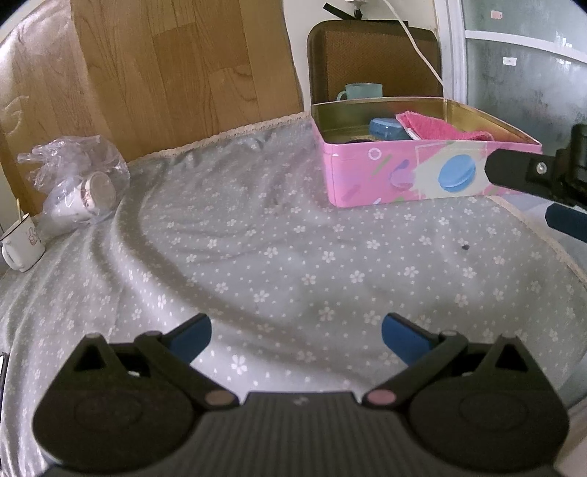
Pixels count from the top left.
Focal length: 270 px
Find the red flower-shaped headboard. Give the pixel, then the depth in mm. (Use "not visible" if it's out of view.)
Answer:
not visible
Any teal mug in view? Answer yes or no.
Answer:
Yes
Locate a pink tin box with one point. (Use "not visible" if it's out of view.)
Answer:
column 421, row 172
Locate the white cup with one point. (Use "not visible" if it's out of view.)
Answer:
column 80, row 191
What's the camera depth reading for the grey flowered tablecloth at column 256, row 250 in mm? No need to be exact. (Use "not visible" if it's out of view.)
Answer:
Its depth is about 250 millimeters.
